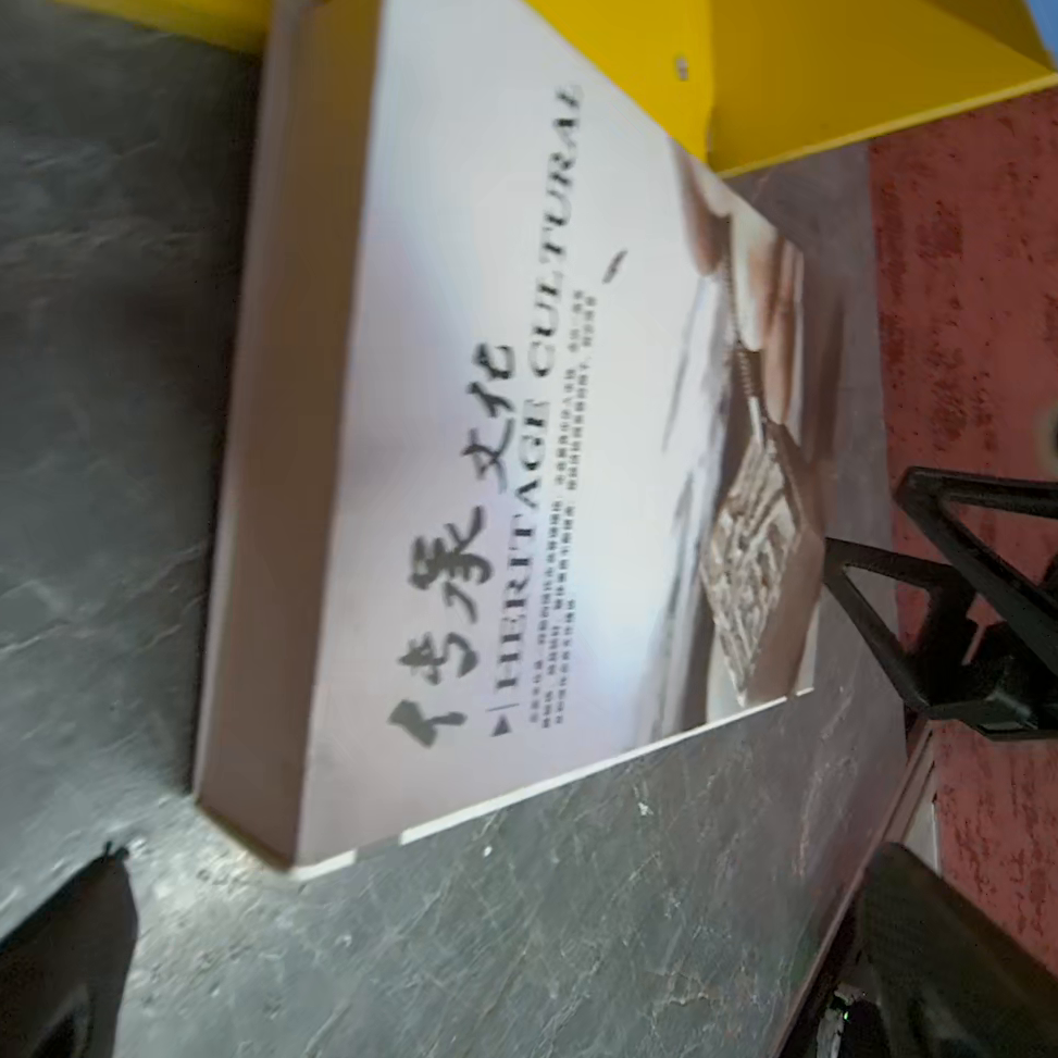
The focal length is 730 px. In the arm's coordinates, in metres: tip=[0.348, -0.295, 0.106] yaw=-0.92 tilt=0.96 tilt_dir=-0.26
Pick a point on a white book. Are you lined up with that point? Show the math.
White book: pixel (524, 550)
Going straight down, the gripper lands at: (173, 742)
Offset right in the image ~ 0.062 m
Offset up in the image ~ 0.037 m
Image right, in the arm's axes = (cos(yaw), sin(yaw)) = (cos(-0.92), sin(-0.92)) = (0.606, -0.796)
Image up, in the arm's axes = (-sin(yaw), cos(yaw)) = (0.796, 0.606)
Move = offset right * image right + offset up * image up = 0.062 * (0.606, -0.796) + 0.037 * (0.796, 0.606) = (0.067, -0.027) m
New position = tip + move = (0.348, -0.295) + (0.067, -0.027) = (0.415, -0.322) m
Length of the move = sqrt(0.067**2 + (-0.027)**2) = 0.072 m
Lined up (within 0.02 m)? 0.072 >= 0.02, so no
